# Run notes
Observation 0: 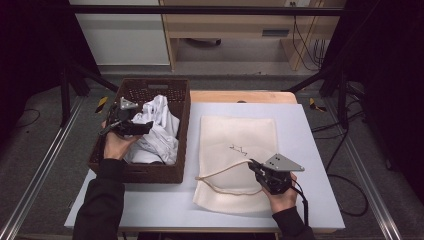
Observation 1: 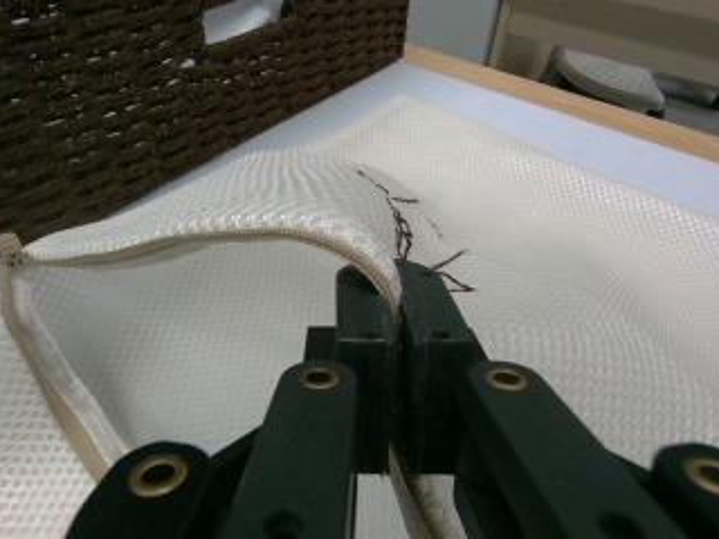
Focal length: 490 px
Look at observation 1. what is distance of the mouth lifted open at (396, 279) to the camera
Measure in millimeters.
96 mm
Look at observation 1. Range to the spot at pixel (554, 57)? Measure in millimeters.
1729 mm
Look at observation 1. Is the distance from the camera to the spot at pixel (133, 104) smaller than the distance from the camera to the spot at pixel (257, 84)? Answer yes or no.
yes
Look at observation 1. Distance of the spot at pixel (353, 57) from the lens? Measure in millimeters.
393 mm
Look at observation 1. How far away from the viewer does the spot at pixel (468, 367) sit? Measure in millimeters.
77 mm
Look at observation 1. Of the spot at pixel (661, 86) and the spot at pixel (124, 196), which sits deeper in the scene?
the spot at pixel (661, 86)
